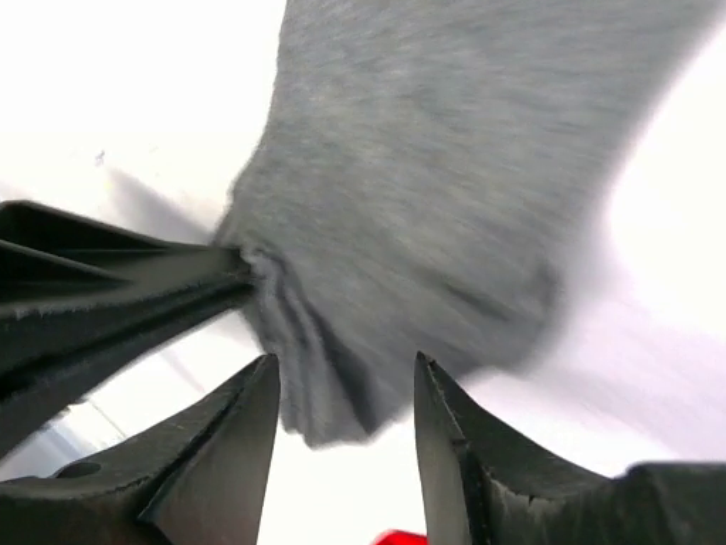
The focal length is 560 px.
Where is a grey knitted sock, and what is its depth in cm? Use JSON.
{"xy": [458, 107], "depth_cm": 12.8}
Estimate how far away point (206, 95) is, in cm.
16.8
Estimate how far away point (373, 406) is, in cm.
19.6
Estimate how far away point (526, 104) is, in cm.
12.0
